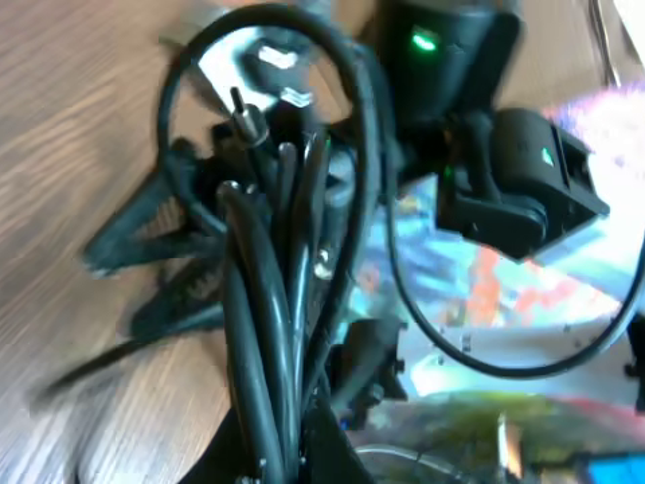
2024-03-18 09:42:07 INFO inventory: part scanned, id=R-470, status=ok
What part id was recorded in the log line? The part id recorded was R-470.
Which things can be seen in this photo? Black cables, dark robot parts, a brown surface, colourful blurry shapes
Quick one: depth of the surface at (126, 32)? 0.466 meters
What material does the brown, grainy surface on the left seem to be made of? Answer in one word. Wood
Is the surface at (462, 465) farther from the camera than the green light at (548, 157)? yes
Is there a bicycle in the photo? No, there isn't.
